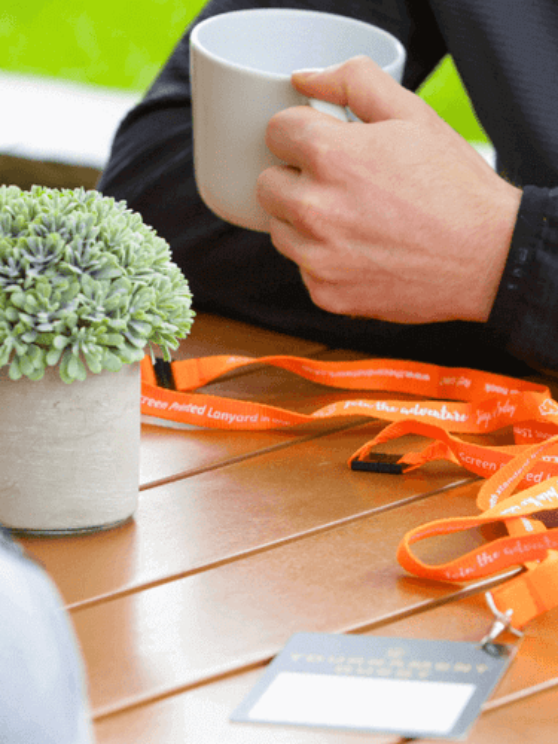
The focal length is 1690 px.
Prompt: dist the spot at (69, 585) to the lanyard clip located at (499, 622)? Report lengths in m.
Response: 0.155 m

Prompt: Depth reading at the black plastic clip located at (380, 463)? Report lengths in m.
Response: 0.711 m

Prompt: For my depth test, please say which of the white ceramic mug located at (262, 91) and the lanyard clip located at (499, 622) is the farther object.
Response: the white ceramic mug

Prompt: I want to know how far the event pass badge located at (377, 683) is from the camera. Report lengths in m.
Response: 0.556 m

